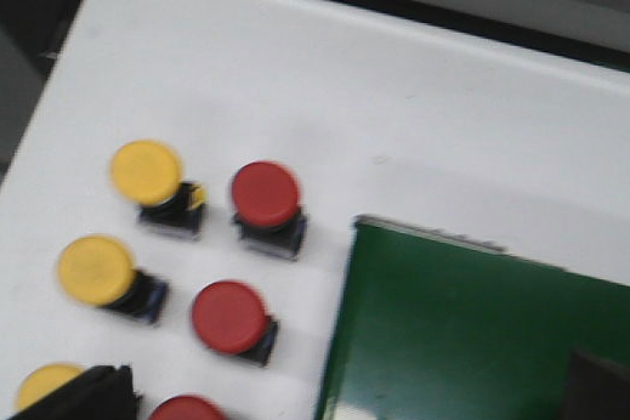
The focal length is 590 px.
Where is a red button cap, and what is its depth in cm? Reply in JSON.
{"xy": [230, 318], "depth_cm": 29.0}
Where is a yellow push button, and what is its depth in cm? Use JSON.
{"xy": [51, 376], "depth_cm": 27.9}
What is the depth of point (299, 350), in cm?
36.0
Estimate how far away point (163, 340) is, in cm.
35.9
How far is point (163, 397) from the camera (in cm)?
35.0
